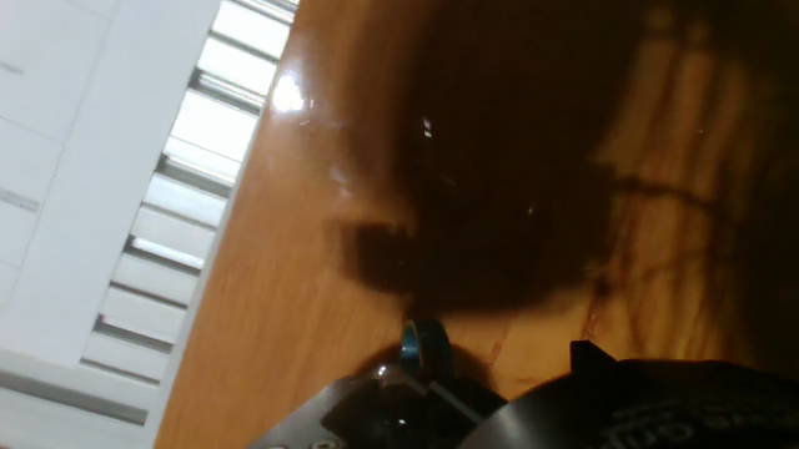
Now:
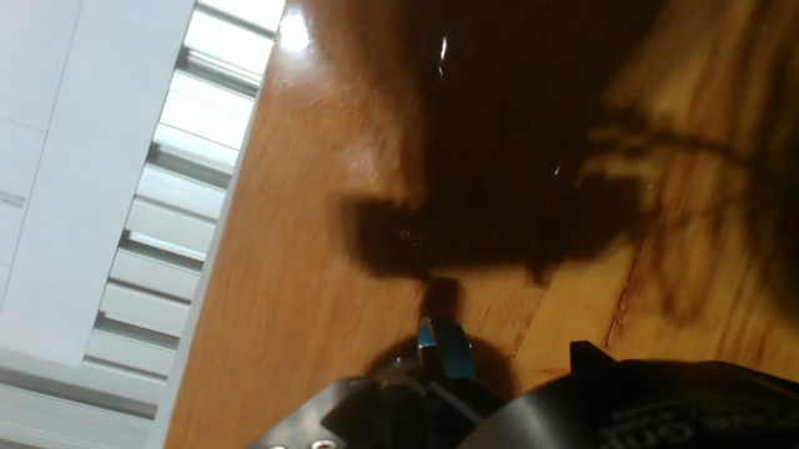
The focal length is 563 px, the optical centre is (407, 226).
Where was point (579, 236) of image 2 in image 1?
[550, 250]
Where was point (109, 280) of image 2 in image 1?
[111, 283]
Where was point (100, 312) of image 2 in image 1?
[100, 315]
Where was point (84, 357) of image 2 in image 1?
[81, 360]
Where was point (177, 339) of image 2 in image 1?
[171, 346]
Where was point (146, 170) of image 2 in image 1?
[154, 179]
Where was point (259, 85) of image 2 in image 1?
[261, 106]
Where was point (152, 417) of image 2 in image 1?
[142, 423]
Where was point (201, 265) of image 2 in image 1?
[199, 271]
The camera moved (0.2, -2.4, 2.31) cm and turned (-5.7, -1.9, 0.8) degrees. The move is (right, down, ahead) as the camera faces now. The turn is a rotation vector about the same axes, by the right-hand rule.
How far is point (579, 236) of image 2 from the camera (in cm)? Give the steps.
Same point in image 1: (550, 250)
Lens distortion: small
Corrected for the turn = (550, 250) rotated by (5.7, 1.9, -0.8) degrees = (570, 192)
Disparity in y = 192 - 236 = -44 px
Pixels from centre = 192 - 226 = -34 px
Depth = (focal length * move down - pixels from centre * move ahead) / disparity = (563 * (-2.4) - (-34) * 2.31) / (-44) = (-1351.2 - (-78.54)) / (-44) = -1272.66 / (-44) = 28.9 cm
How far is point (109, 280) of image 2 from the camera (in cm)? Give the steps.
Same point in image 1: (111, 283)
Lens distortion: small
Corrected for the turn = (111, 283) rotated by (5.7, 1.9, -0.8) degrees = (136, 230)
Disparity in y = 230 - 280 = -50 px
Pixels from centre = 230 - 226 = 4 px
Depth = (focal length * move down - pixels from centre * move ahead) / disparity = (563 * (-2.4) - 4 * 2.31) / (-50) = (-1351.2 - 9.24) / (-50) = -1360.44 / (-50) = 27.2 cm
